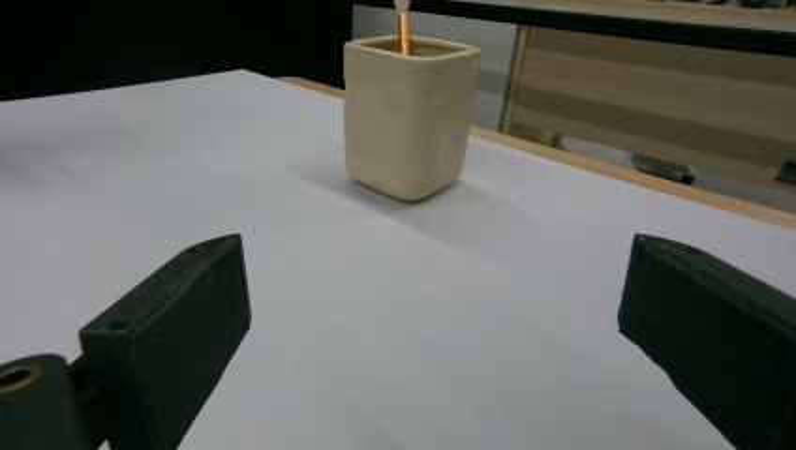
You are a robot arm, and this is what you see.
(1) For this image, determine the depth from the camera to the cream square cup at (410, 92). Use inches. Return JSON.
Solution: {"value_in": 10.4}
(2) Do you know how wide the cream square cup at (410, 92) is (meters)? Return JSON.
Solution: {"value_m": 0.097}
